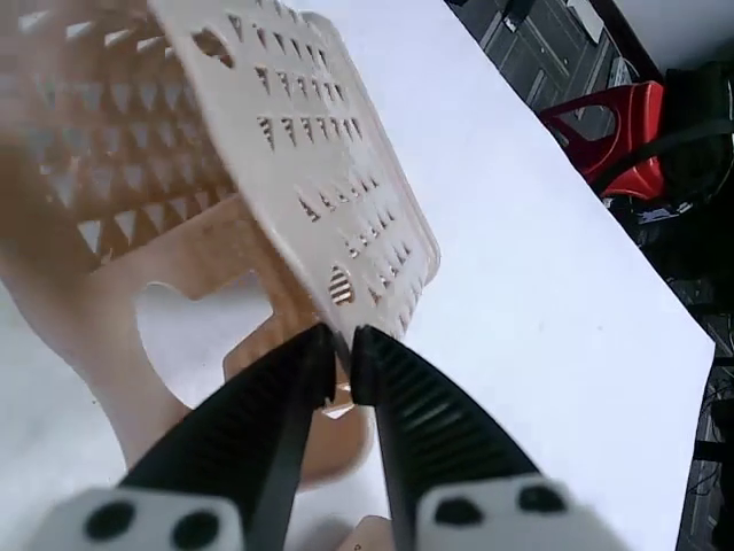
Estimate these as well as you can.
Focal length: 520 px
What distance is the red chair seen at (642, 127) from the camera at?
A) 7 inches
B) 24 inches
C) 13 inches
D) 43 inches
D
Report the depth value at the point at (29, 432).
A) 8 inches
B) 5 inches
A
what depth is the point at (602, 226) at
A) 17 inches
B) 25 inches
A
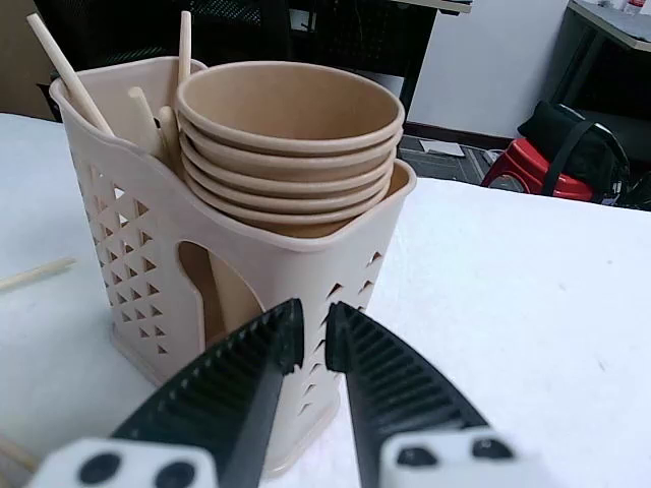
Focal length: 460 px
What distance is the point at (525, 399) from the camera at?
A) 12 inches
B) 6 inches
A
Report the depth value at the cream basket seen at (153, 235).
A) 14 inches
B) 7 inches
B
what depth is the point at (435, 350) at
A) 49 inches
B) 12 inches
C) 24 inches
B
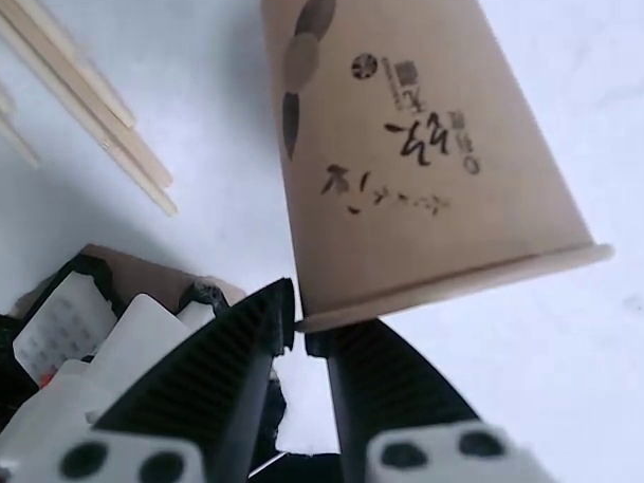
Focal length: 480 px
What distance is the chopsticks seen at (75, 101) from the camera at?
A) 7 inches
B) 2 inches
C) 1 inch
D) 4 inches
A
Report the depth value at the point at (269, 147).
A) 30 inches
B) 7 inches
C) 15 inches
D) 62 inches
B
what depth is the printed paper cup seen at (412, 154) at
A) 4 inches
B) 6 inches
A
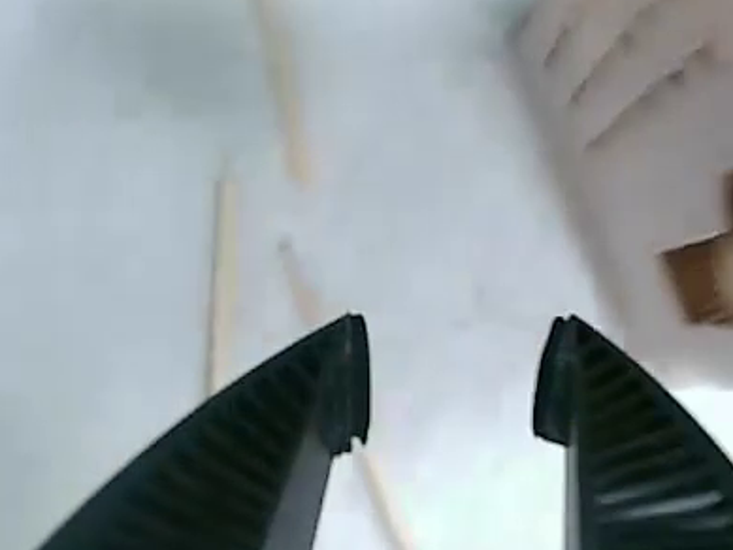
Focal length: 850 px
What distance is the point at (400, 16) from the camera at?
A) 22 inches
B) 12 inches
B
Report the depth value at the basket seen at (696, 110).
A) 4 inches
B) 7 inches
B
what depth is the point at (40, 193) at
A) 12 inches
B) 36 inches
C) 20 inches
A
